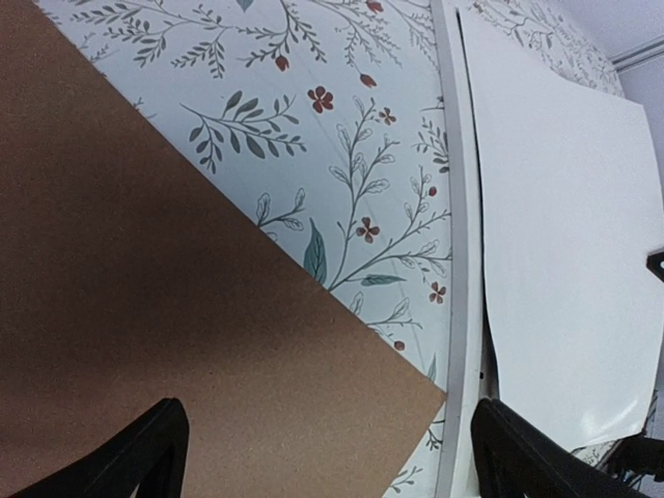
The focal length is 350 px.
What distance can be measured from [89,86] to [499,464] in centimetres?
22.3

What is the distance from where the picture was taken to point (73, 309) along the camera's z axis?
12.5 centimetres

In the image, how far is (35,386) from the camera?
11.1cm

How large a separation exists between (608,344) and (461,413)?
28.7 cm

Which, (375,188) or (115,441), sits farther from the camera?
(375,188)

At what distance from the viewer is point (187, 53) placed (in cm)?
15.9

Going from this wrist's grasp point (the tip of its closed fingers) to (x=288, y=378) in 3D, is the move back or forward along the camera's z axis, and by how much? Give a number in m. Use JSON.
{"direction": "forward", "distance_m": 0.071}

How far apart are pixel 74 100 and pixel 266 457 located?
0.200 meters

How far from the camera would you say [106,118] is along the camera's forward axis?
13.9 cm

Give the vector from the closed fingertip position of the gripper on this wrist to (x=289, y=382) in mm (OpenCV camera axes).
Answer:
(-19, 16, 71)

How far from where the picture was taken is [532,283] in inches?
10.19

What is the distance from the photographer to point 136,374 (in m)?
0.134

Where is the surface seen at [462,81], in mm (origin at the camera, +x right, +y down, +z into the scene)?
(100, -122, 234)

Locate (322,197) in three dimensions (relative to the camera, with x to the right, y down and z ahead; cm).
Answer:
(-0.4, -2.4, 18.4)

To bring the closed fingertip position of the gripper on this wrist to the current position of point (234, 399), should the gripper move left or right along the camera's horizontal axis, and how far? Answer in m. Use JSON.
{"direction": "left", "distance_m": 0.045}

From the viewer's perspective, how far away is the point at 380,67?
0.699 ft

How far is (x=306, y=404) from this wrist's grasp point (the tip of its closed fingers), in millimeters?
79

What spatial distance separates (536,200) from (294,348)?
0.802 ft

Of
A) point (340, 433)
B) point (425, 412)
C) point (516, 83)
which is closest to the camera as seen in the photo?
point (340, 433)

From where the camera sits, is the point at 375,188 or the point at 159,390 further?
the point at 375,188

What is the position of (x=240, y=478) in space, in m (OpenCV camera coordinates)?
(-0.044, 0.117, 0.146)

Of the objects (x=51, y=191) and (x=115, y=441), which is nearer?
(x=115, y=441)

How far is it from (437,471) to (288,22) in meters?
0.307

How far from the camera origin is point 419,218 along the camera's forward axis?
211mm

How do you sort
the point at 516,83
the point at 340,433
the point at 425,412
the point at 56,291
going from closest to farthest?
1. the point at 56,291
2. the point at 340,433
3. the point at 425,412
4. the point at 516,83

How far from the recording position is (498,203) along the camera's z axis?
0.247 m
